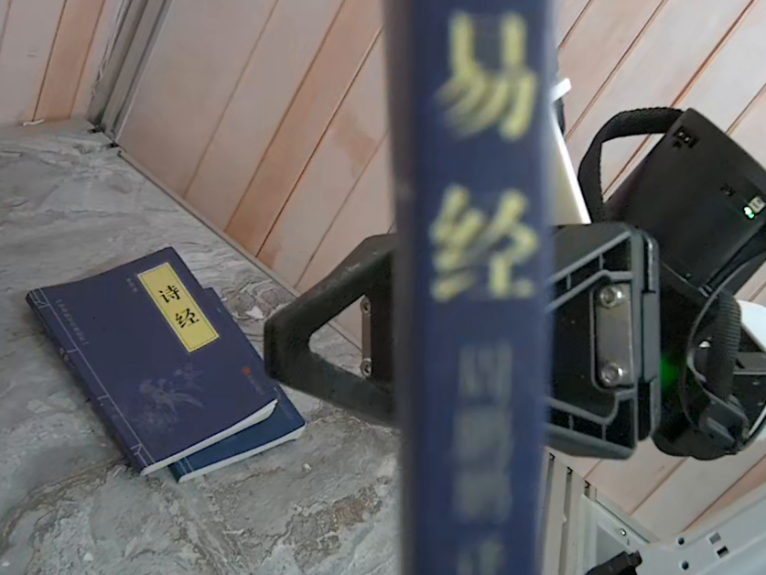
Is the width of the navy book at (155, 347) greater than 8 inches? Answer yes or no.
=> No.
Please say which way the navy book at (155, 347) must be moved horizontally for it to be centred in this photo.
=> Right.
